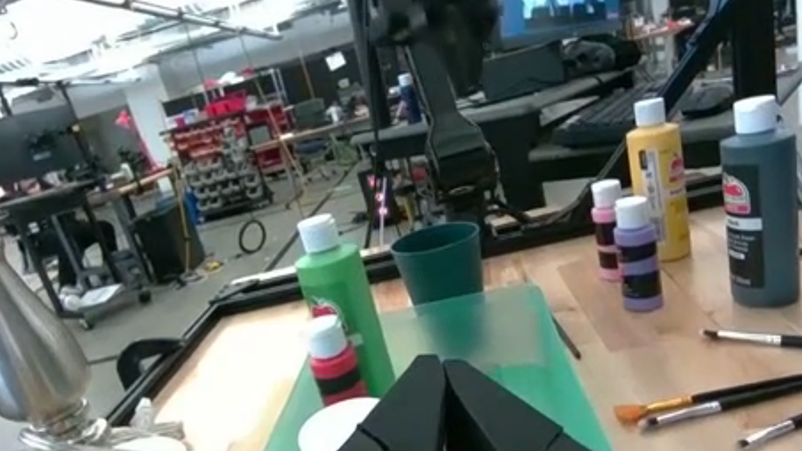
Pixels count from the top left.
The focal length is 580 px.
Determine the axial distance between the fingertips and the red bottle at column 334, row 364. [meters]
About 0.274m.
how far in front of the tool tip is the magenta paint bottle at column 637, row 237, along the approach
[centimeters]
About 37.2cm along the axis.
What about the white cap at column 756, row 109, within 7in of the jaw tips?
No
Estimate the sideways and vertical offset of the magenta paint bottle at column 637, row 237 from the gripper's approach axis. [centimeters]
The gripper should go 19.9cm right and 7.5cm down.
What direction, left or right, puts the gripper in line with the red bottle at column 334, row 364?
Left.
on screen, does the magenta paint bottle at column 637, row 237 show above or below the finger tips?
The magenta paint bottle at column 637, row 237 appears above the finger tips in the photo.
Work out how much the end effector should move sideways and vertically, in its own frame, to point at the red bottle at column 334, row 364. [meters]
It's 0.050m left and 0.144m down in the gripper's frame.
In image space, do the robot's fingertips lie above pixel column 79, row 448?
Yes.
